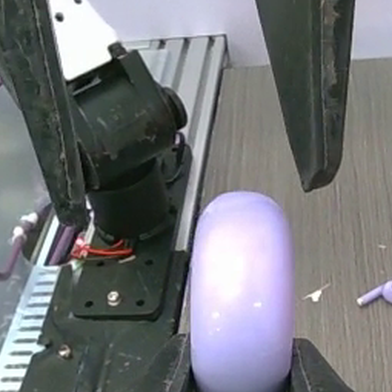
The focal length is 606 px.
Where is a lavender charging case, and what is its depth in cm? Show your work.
Pixel: (243, 302)
Opposite edges: (190, 305), (294, 305)
Apparent size = 294 - 190 = 104 px
Real size ≈ 2.0 cm
Distance from the camera = focal length * real size / apparent size = 606 * 2.0 / 104 = 11.7 cm
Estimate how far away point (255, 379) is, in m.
0.11
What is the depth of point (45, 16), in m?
0.11
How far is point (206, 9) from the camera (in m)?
0.69
